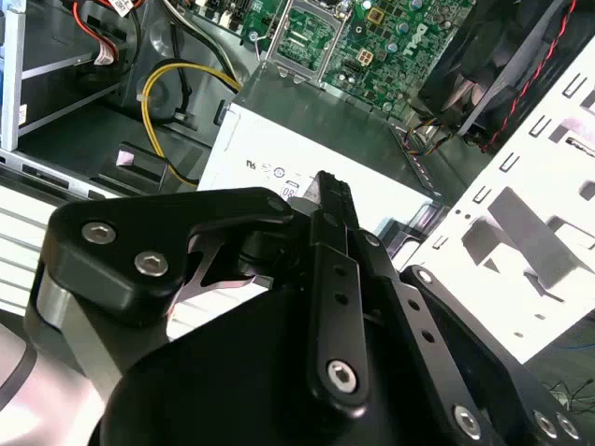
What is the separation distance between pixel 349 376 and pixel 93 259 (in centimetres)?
5.1

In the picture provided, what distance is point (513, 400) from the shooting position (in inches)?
3.25

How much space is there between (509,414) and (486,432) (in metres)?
0.023

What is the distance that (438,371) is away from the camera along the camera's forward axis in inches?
2.91

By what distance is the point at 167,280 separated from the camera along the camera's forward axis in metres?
0.073

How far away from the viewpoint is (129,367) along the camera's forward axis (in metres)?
0.065

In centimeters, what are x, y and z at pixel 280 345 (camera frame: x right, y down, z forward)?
(-0.3, 2.5, 7.4)

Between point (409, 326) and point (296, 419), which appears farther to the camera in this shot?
point (409, 326)

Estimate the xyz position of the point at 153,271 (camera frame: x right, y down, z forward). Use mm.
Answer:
(-28, 10, 73)

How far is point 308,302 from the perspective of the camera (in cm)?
8.1

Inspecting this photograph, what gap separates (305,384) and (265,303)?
1.02 inches

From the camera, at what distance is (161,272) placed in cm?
7.3

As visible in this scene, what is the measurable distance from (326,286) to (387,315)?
0.064 feet

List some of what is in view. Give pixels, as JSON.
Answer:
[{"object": "fan", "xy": [494, 55]}]

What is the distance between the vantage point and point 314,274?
8.8cm

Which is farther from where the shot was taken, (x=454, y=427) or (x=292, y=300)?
(x=292, y=300)

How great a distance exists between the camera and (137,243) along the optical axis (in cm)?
7.7

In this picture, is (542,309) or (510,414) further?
(542,309)
